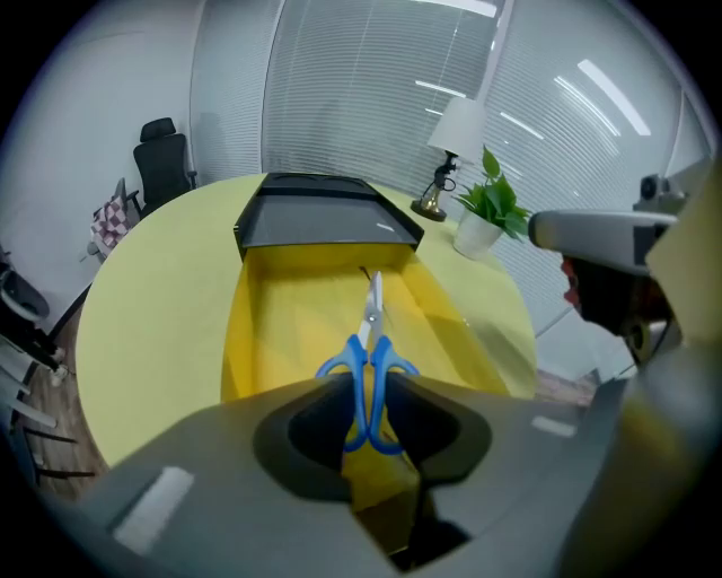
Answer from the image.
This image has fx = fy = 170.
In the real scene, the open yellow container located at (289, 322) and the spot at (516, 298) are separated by 17 in, point to point.
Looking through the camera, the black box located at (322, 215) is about 8 in away.
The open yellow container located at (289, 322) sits 6 in from the camera.
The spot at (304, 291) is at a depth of 7 in.
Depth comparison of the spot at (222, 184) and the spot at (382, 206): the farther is the spot at (222, 184).
